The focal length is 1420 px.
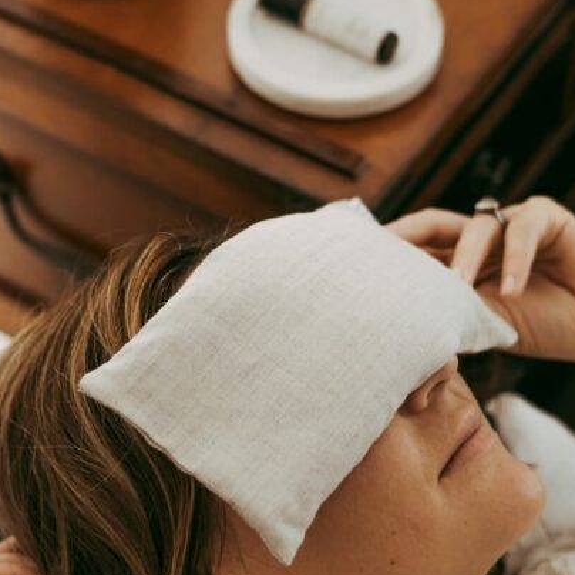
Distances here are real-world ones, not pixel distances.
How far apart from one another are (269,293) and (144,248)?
133 mm

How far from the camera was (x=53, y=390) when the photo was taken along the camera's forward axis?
831 millimetres

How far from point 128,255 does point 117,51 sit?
215 millimetres

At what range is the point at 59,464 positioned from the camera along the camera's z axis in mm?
816

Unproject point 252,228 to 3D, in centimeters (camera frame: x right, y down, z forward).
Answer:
(-2, -3, 79)

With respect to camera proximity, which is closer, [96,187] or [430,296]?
[430,296]

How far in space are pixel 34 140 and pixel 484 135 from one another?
35 centimetres

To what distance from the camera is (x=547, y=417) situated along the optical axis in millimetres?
1186

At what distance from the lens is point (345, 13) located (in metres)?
1.01

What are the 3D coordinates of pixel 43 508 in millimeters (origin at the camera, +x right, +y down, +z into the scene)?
(-148, 134, 853)

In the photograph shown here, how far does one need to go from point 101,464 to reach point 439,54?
395mm

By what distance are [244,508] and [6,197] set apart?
493 millimetres

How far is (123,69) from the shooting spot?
101 cm

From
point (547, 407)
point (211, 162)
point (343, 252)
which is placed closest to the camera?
point (343, 252)

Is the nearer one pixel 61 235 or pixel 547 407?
pixel 61 235

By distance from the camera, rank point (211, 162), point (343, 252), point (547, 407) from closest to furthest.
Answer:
point (343, 252), point (211, 162), point (547, 407)

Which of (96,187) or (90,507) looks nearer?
(90,507)

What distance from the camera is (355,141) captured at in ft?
3.21

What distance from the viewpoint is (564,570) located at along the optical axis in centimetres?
98

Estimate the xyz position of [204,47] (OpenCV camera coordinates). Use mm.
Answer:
(-60, -173, 1026)

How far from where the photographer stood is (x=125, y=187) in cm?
107

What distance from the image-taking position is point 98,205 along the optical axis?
3.63 feet

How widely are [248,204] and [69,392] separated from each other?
24 cm
